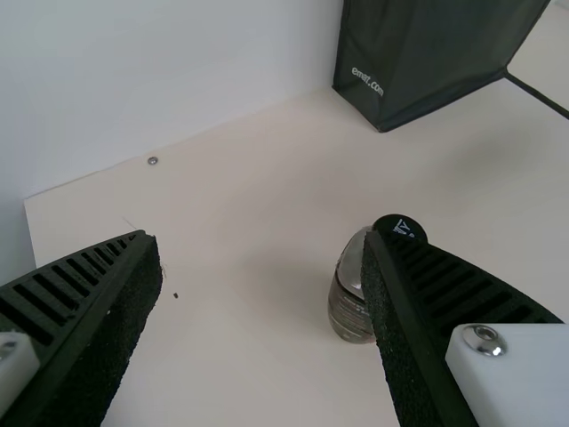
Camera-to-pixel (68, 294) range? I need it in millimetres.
Pixel (68, 294) sits 84 millimeters from the camera.
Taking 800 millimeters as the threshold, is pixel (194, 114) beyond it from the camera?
No
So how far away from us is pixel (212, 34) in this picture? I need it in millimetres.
The depth of pixel (212, 34) is 423 millimeters.
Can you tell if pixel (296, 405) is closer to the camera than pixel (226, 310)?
Yes
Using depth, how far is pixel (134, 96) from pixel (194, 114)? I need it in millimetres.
Measured point to point, pixel (134, 96) and pixel (194, 114) are 87 millimeters apart.
